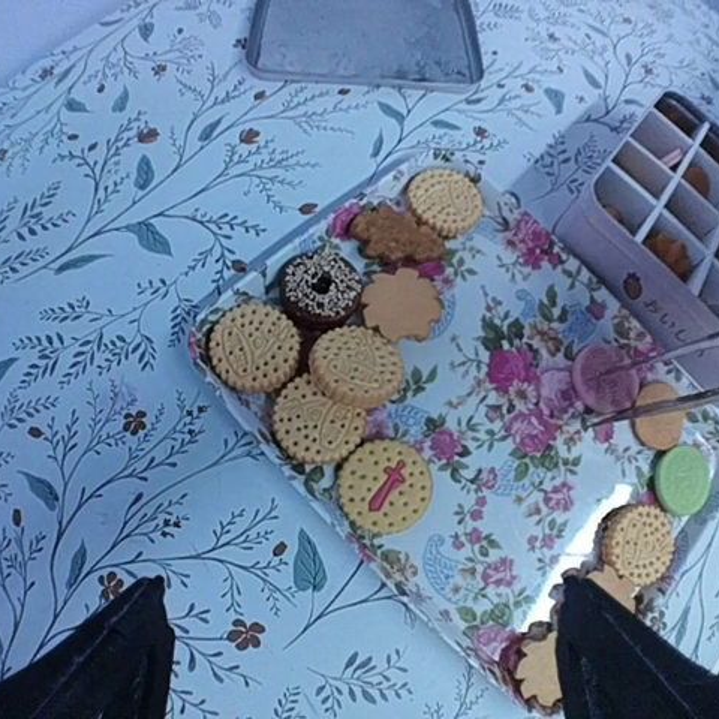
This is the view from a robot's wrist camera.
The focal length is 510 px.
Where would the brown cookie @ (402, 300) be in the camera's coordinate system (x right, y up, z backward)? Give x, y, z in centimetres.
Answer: (2.2, 2.8, -27.5)
